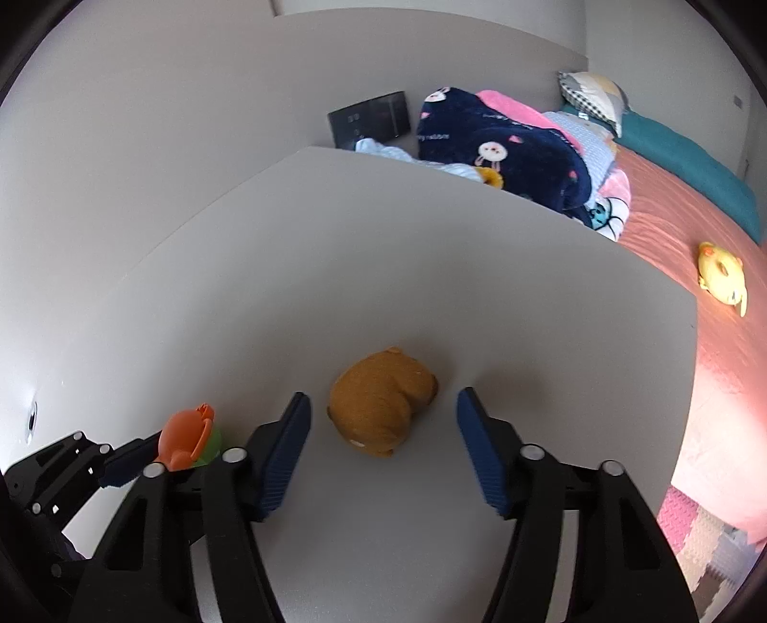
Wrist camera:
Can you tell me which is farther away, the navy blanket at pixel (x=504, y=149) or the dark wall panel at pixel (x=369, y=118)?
The more distant is the dark wall panel.

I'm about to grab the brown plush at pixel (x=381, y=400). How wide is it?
I'd put it at 3.4 centimeters.

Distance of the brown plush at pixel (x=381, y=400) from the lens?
Close to 10.7 centimeters.

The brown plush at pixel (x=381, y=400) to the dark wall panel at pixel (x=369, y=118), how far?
That's roughly 47.1 centimeters.

